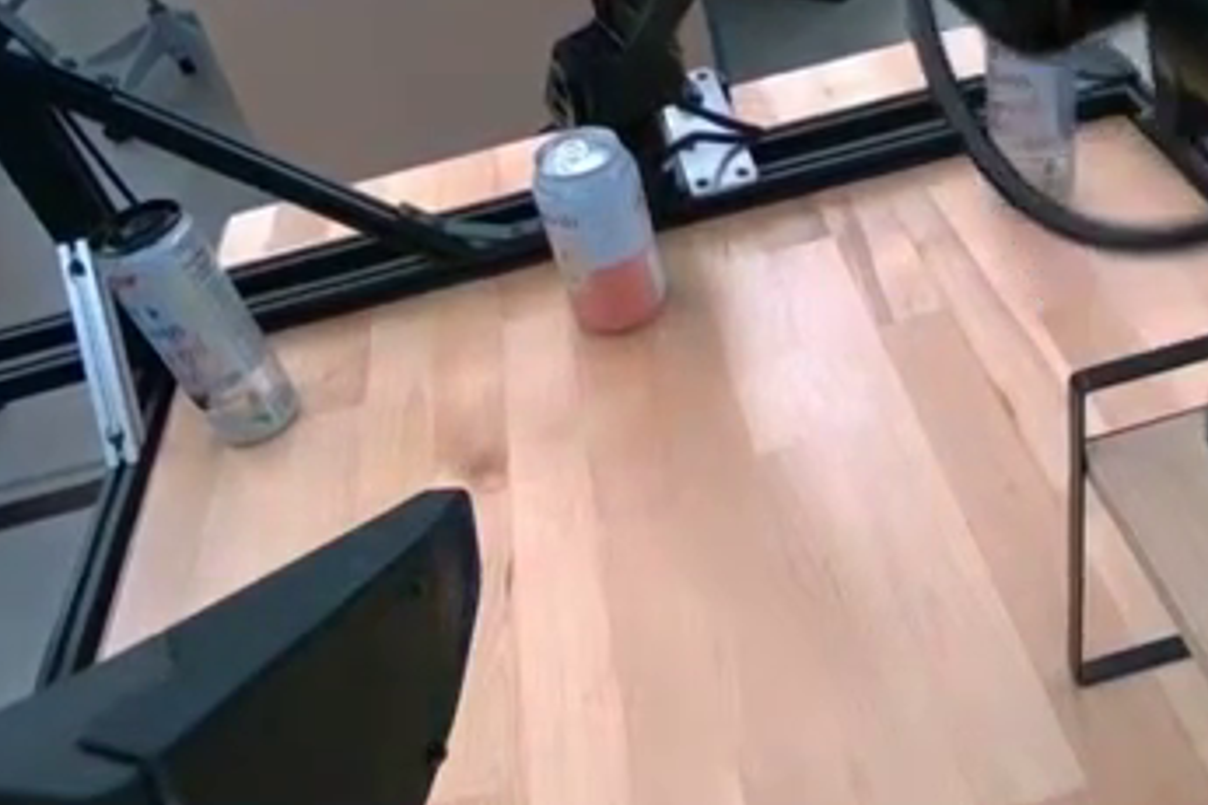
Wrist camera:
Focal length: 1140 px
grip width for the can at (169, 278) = 5.3cm.
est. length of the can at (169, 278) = 15.7cm.
